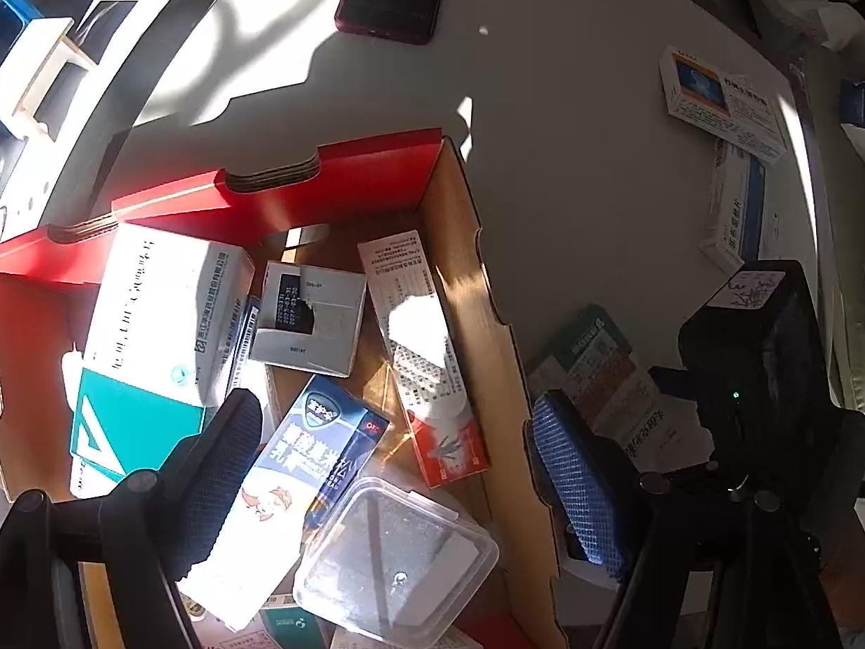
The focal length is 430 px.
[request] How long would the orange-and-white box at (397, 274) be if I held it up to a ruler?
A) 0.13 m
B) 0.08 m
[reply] A) 0.13 m
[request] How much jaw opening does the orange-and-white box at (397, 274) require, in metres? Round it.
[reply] 0.03 m
